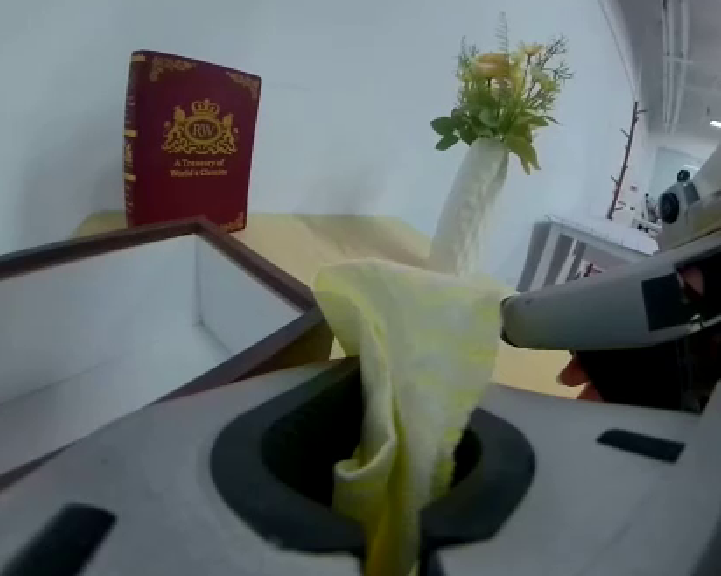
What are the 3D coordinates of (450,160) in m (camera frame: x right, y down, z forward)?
(0.247, -0.336, 0.632)

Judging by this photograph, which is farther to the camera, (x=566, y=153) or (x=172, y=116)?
(x=566, y=153)

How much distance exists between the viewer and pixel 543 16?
53.3 cm

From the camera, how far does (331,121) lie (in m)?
0.425

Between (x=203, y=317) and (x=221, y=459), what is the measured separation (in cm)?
16.5

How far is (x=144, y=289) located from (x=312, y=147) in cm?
39.5

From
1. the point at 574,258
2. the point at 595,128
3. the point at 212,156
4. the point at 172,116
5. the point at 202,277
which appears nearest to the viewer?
the point at 202,277

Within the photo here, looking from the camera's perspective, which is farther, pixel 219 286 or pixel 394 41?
pixel 394 41

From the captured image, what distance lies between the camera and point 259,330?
148mm

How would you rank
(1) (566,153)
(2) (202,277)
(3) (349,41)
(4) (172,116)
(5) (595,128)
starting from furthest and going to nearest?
(5) (595,128)
(1) (566,153)
(3) (349,41)
(4) (172,116)
(2) (202,277)

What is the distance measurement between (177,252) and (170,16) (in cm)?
39.4

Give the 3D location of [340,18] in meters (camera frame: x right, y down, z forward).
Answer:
(-0.037, -0.475, 0.318)

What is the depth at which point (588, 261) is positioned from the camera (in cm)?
170.1

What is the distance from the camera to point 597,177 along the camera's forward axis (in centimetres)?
154.0

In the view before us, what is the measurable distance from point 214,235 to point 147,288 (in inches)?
2.28

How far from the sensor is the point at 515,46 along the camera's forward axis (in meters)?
0.547

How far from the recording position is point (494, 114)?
24.0 cm

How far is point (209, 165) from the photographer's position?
27.7 cm

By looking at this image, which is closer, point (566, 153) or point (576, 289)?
point (576, 289)

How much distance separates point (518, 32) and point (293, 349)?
42.16 inches

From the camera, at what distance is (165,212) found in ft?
0.860

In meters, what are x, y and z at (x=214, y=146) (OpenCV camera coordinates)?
(-0.183, -0.168, 0.268)

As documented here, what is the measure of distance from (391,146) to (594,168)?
193.7 centimetres
